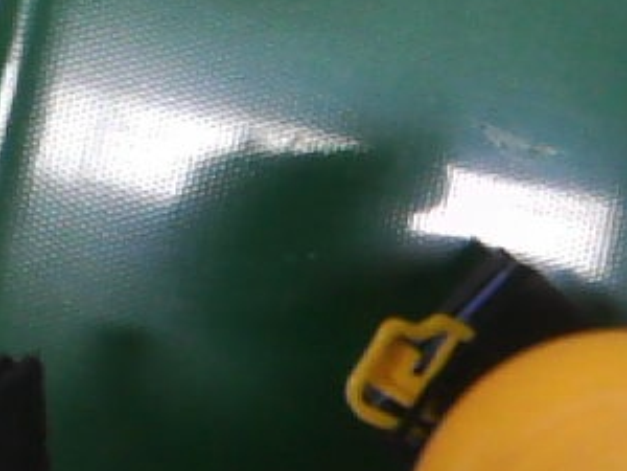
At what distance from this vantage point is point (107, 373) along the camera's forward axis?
159 mm

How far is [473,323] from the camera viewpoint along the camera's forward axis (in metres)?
0.154

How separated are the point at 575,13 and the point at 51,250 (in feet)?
0.288

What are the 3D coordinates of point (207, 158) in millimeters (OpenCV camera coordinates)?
(-16, -12, 157)

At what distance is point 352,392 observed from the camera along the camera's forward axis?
0.153 m

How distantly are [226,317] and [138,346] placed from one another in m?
0.014

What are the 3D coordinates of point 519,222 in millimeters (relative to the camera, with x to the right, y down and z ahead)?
(32, -2, 156)

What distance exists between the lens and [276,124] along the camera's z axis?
157mm

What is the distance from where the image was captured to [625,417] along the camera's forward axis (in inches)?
3.66

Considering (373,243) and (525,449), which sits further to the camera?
(373,243)

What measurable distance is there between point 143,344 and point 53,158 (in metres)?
0.031

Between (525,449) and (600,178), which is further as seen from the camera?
(600,178)

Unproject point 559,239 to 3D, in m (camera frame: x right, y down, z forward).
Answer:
(0.038, 0.001, 0.156)

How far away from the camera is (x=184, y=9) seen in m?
0.157

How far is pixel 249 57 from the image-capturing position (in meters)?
0.157

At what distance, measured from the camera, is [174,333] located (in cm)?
15.8

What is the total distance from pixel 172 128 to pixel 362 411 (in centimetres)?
5.1

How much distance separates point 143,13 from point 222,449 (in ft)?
0.221

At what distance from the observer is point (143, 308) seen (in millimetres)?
158
